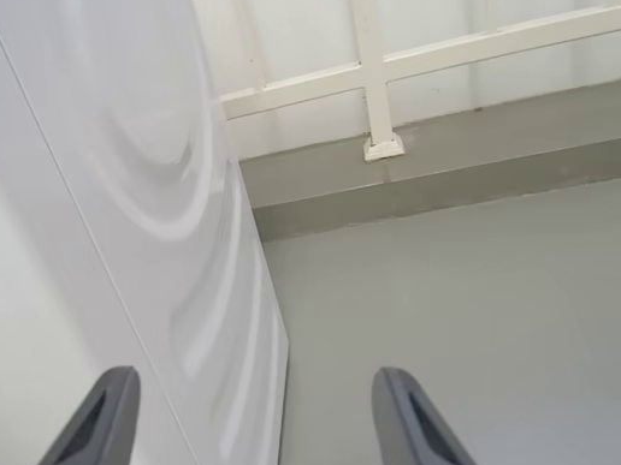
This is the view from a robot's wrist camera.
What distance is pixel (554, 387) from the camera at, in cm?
Somewhere near 70 cm.
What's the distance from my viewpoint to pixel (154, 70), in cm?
Approximately 49 cm.
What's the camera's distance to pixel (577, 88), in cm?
Looks like 131 cm.
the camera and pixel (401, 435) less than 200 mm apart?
Yes
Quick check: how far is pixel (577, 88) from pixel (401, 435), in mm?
Roughly 1360 mm in a straight line.
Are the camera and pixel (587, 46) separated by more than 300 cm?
No
